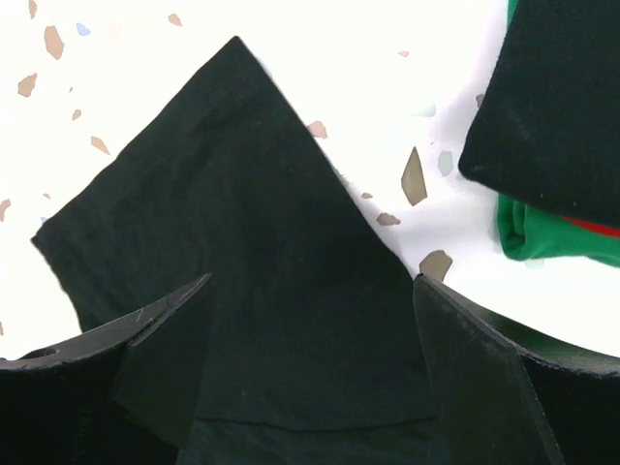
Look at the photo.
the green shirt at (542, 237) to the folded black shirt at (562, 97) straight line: 5.9 centimeters
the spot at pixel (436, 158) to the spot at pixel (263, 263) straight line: 10.4 centimeters
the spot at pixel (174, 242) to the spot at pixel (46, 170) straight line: 9.3 centimeters
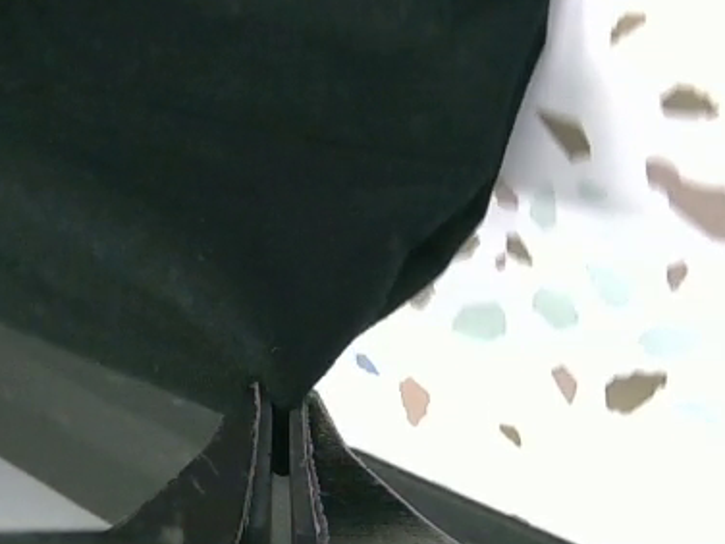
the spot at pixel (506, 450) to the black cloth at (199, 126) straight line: 15.2 centimeters
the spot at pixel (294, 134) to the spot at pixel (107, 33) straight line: 8.6 centimeters
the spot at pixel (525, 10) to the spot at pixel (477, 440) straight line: 14.0 centimeters
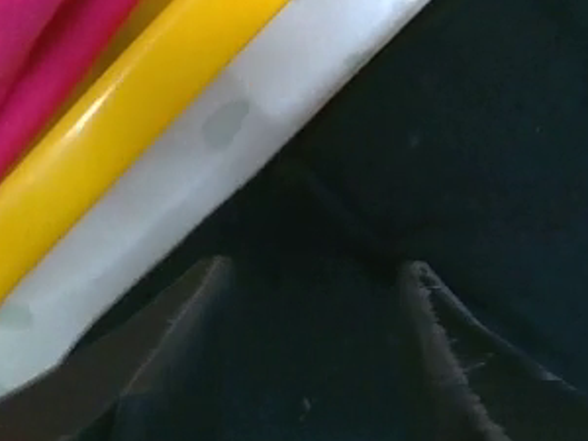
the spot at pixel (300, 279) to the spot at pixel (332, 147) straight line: 3.3 centimeters
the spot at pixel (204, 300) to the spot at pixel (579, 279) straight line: 10.4 centimeters
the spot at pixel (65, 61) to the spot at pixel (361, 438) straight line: 12.4 centimeters
